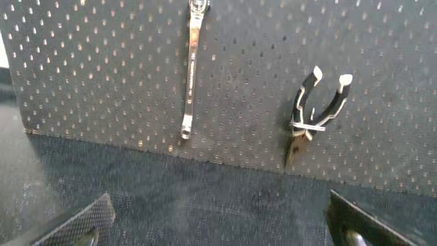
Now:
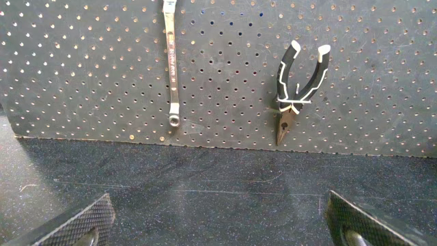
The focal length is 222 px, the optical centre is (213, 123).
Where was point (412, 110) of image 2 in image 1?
[426, 148]
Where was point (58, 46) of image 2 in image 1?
[80, 48]
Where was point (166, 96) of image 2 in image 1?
[181, 107]
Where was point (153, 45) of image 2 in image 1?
[173, 57]
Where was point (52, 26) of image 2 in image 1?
[78, 28]
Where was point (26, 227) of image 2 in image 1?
[26, 228]
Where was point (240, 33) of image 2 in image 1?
[261, 55]
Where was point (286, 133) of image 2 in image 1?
[296, 157]
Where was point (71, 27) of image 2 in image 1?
[95, 31]
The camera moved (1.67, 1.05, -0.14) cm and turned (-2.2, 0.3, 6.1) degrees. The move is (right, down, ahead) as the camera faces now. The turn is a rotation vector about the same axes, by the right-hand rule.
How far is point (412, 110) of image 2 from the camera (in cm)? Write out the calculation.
Same point in image 1: (426, 148)
Lens distortion: small
With the camera's turn undone = (426, 148) rotated by (2.2, -0.3, -6.1) degrees = (424, 117)
Parallax in x = 424 − 412 = 12 px
Pixels from centre = 424 − 213 = 211 px
Depth = (focal length × move right − pixels from centre × move ahead) / parallax = (222 × 1.67 − 211 × (-0.14)) / 12 = (370.74 − (-29.54)) / 12 = 400.28 / 12 = 33.4 cm
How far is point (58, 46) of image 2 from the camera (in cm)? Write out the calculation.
Same point in image 1: (80, 48)
Lens distortion: small
With the camera's turn undone = (80, 48) rotated by (2.2, -0.3, -6.1) degrees = (69, 53)
Parallax in x = 69 − 58 = 11 px
Pixels from centre = 69 − 213 = -144 px
Depth = (focal length × move right − pixels from centre × move ahead) / parallax = (222 × 1.67 − (-144) × (-0.14)) / 11 = (370.74 − 20.16) / 11 = 350.58 / 11 = 31.9 cm
